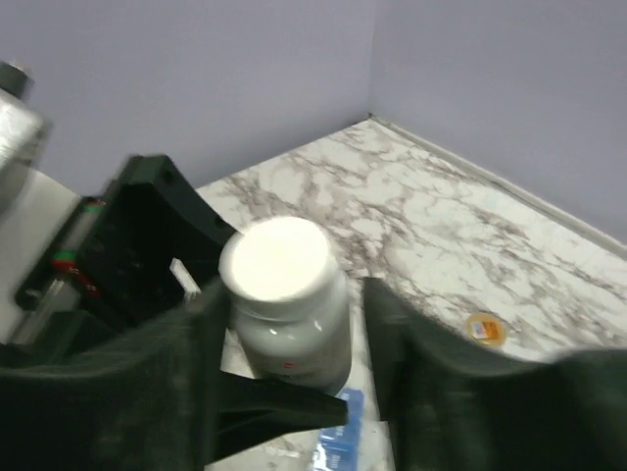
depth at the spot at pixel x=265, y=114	74.6 cm.
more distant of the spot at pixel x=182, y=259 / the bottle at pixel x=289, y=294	The spot at pixel x=182, y=259.
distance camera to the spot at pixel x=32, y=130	9.9 cm.
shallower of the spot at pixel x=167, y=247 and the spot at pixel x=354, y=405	The spot at pixel x=167, y=247.
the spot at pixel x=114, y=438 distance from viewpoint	6.1 cm.
